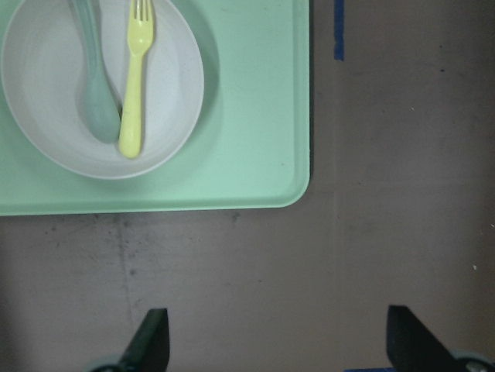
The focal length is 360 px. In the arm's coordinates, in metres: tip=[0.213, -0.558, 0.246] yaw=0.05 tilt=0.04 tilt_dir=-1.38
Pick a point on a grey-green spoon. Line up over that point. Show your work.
Grey-green spoon: pixel (102, 116)
Going straight down, the gripper lands at: (260, 210)
Offset right in the image ≈ -0.161 m
Offset up in the image ≈ 0.103 m
Image right, in the arm's axes = (cos(yaw), sin(yaw)) = (cos(0.05), sin(0.05)) = (0.999, 0.050)
Image up, in the arm's axes = (-sin(yaw), cos(yaw)) = (-0.050, 0.999)
Move = offset right × image right + offset up × image up = -0.161 × (0.999, 0.050) + 0.103 × (-0.050, 0.999) = (-0.166, 0.095) m
Target = tip + move = (0.213, -0.558) + (-0.166, 0.095) = (0.047, -0.463) m
Length of the move = √((-0.166)² + 0.095²) = 0.191 m
Lined up to begin with (within 0.02 m)? 0.191 ≥ 0.02, so no
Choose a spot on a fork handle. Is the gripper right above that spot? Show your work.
Fork handle: pixel (131, 127)
Going straight down, the gripper lands at: (260, 210)
Offset right in the image ≈ -0.131 m
Offset up in the image ≈ 0.092 m
Image right, in the arm's axes = (cos(yaw), sin(yaw)) = (cos(0.05), sin(0.05)) = (0.999, 0.050)
Image up, in the arm's axes = (-sin(yaw), cos(yaw)) = (-0.050, 0.999)
Move = offset right × image right + offset up × image up = -0.131 × (0.999, 0.050) + 0.092 × (-0.050, 0.999) = (-0.135, 0.085) m
Target = tip + move = (0.213, -0.558) + (-0.135, 0.085) = (0.078, -0.473) m
Length of the move = √((-0.135)² + 0.085²) = 0.160 m
Lined up (within 0.02 m)? 0.160 ≥ 0.02, so no
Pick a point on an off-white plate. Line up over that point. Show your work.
Off-white plate: pixel (43, 70)
Going straight down, the gripper lands at: (260, 210)
Offset right in the image ≈ -0.217 m
Offset up in the image ≈ 0.151 m
Image right, in the arm's axes = (cos(yaw), sin(yaw)) = (cos(0.05), sin(0.05)) = (0.999, 0.050)
Image up, in the arm's axes = (-sin(yaw), cos(yaw)) = (-0.050, 0.999)
Move = offset right × image right + offset up × image up = -0.217 × (0.999, 0.050) + 0.151 × (-0.050, 0.999) = (-0.224, 0.140) m
Target = tip + move = (0.213, -0.558) + (-0.224, 0.140) = (-0.011, -0.418) m
Length of the move = √((-0.224)² + 0.140²) = 0.264 m
Lined up to begin with (within 0.02 m)? 0.264 ≥ 0.02, so no
